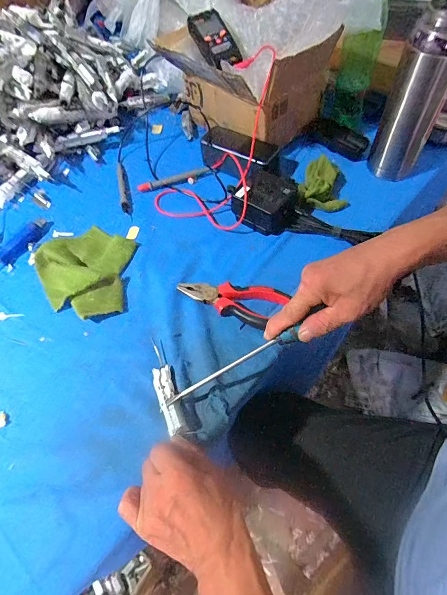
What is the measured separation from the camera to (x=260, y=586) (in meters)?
0.256

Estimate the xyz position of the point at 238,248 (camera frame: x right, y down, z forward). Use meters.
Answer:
(0.025, -0.072, 0.504)

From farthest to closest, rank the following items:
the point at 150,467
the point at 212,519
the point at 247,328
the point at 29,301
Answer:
the point at 29,301, the point at 247,328, the point at 150,467, the point at 212,519

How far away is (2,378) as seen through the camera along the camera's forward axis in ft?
1.401

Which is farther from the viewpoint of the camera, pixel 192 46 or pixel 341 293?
pixel 192 46

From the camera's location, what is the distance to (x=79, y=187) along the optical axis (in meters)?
0.608

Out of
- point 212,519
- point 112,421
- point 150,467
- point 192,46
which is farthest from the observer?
point 192,46

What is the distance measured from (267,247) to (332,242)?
0.319ft

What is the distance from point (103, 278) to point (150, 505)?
0.293 metres

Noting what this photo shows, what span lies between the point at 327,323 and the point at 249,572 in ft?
0.734

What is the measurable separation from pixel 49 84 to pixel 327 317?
0.637 meters

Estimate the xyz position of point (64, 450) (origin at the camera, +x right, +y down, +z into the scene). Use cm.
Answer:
(-17.2, 16.8, 37.5)

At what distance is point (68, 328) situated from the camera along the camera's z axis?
456mm

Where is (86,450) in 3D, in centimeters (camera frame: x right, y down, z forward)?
(-14.8, 16.8, 37.2)

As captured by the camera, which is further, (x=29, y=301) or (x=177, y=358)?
(x=29, y=301)

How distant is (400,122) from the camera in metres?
0.487

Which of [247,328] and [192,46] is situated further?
[192,46]

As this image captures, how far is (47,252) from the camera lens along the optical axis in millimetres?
499

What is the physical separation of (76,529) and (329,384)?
80.6 cm

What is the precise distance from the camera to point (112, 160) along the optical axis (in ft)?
2.055

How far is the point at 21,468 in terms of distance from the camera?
368 millimetres

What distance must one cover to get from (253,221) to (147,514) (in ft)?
1.290

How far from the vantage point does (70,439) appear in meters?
0.380
